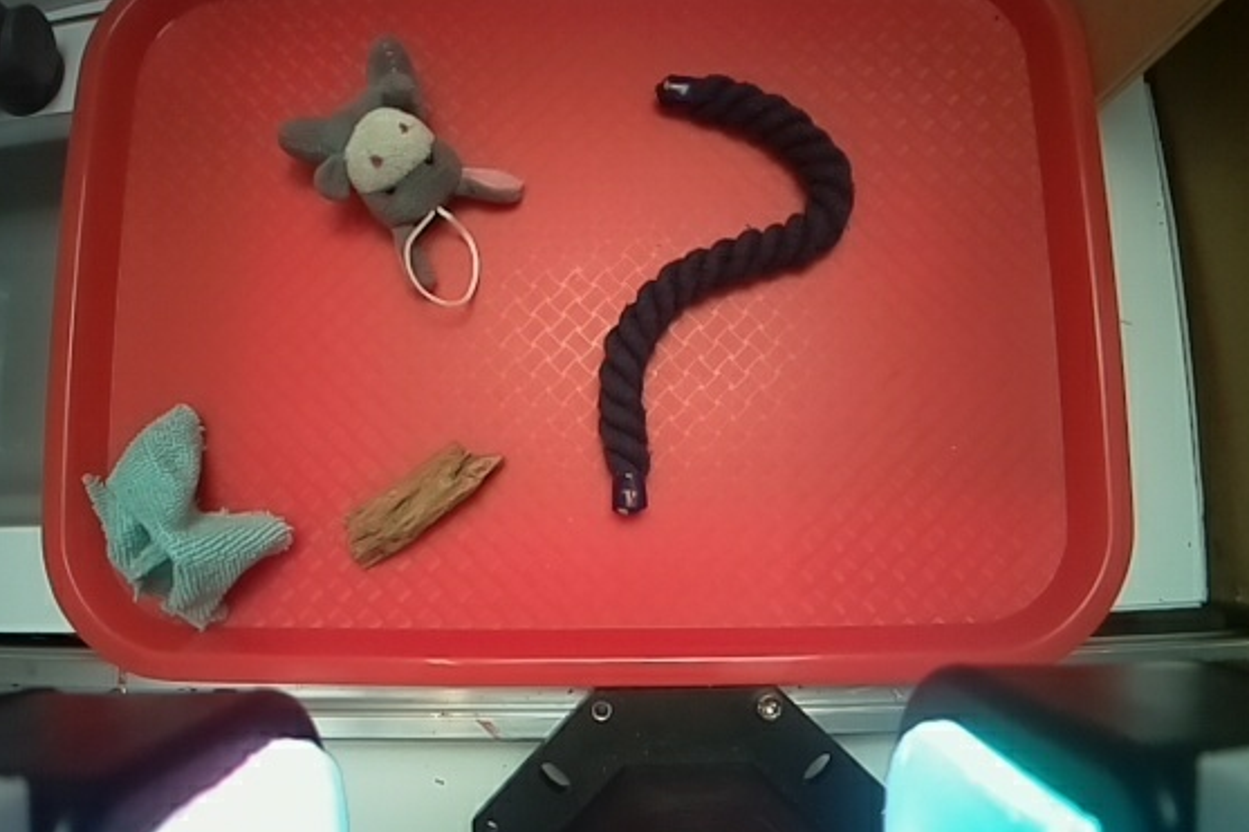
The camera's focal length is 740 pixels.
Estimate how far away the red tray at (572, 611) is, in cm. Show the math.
Actual span ≈ 40.9 cm
Opposite edges: (57, 304), (1115, 304)
Span in pixels = 1115 − 57 = 1058 px
Distance = focal length × actual span ÷ span in pixels = 740 × 40.9 ÷ 1058 = 28.6 cm
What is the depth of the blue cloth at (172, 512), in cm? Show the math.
Actual span ≈ 6.7 cm
Opposite edges: (123, 453), (234, 586)
Span in pixels = √((234 − 123)² + (586 − 453)²) = 173 px
Distance = focal length × actual span ÷ span in pixels = 740 × 6.7 ÷ 173 = 28.7 cm
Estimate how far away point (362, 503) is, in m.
0.283
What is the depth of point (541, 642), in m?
0.272
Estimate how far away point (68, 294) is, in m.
0.275
